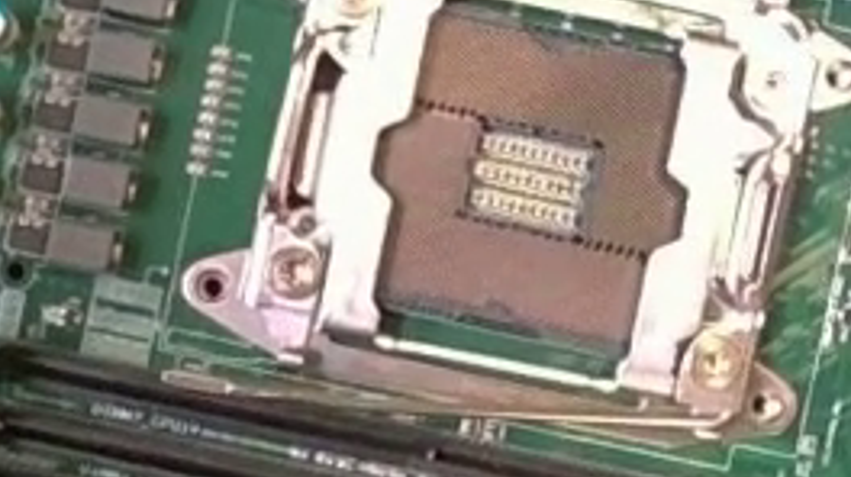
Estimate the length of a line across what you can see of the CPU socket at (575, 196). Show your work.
Real size ≈ 8.4 cm
Endpoints: (278, 133), (779, 240)
Size in the image = sqrt((779 - 278)^2 + (240 - 133)^2) = 512 px
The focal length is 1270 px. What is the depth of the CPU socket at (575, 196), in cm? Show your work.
Distance = focal length * real size / size in the image = 1270 * 8.4 / 512 = 20.8 cm
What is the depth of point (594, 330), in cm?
20.9
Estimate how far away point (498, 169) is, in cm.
21.0
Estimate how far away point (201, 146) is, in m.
0.210
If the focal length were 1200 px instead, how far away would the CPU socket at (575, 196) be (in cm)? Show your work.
Distance = focal length * real size / size in the image = 1200 * 8.4 / 512 = 19.7 cm
